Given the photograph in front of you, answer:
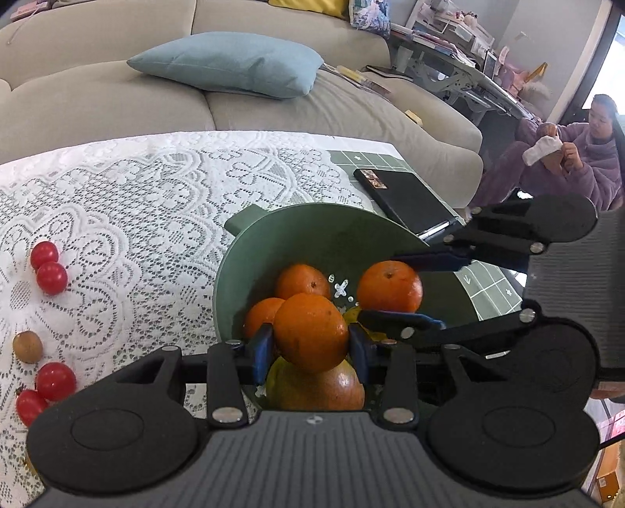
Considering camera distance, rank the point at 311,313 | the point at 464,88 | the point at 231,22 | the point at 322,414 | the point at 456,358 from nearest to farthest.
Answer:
the point at 322,414 < the point at 456,358 < the point at 311,313 < the point at 231,22 < the point at 464,88

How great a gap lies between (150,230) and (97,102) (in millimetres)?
419

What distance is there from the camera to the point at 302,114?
1.952 feet

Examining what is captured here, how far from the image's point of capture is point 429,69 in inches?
49.32

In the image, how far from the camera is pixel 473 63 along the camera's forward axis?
39.42 inches

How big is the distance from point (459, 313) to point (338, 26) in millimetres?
1347

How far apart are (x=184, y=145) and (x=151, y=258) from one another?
22.6 cm

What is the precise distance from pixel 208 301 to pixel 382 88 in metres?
1.064

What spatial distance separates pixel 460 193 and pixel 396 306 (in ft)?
3.325

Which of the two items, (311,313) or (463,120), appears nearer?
(311,313)

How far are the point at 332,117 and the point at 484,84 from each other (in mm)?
883

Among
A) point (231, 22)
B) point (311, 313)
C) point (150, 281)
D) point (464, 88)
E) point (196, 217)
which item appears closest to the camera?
point (311, 313)

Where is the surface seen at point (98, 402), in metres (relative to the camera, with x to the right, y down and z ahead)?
(-0.055, 0.036, 0.053)

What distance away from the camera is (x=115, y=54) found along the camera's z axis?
25.42 inches

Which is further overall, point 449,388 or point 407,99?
point 407,99

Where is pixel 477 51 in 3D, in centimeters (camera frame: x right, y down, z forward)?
(99.8, -127.5, 121.9)

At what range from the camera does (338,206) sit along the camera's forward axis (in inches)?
9.42

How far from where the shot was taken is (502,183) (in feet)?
3.750

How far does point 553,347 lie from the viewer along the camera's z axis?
0.082 meters

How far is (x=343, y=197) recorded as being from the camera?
0.408 metres

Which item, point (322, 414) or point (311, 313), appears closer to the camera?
point (322, 414)

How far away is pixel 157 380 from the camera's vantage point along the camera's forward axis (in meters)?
0.071

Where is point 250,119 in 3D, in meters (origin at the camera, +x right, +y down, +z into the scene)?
(-0.128, -0.284, 0.527)
